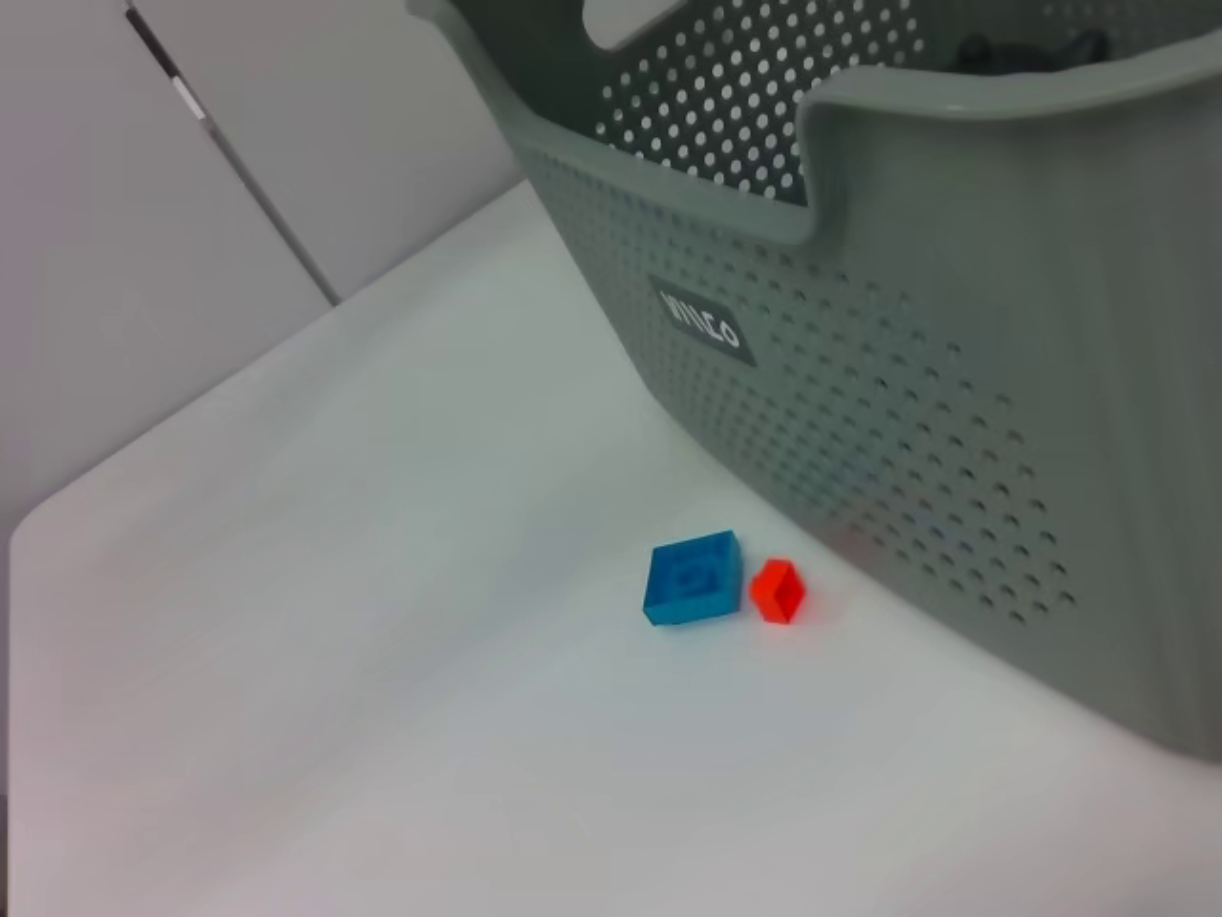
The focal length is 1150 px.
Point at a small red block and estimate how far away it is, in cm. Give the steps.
Position in the image: (778, 591)
Endpoints: (763, 615), (792, 564)
Apparent size = √((792 − 763)² + (615 − 564)²) = 59 px
Actual size ≈ 2.0 cm
Depth = focal length × actual size / apparent size = 1150 × 2.0 / 59 = 39.0 cm
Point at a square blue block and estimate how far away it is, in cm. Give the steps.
Position in the image: (694, 574)
Endpoints: (645, 589), (741, 569)
Apparent size = √((741 − 645)² + (589 − 569)²) = 98 px
Actual size ≈ 3.5 cm
Depth = focal length × actual size / apparent size = 1150 × 3.5 / 98 = 41.1 cm
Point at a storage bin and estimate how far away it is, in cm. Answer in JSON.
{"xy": [919, 295], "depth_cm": 23.0}
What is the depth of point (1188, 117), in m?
0.16
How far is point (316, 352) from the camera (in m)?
0.72
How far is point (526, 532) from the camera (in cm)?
48.5
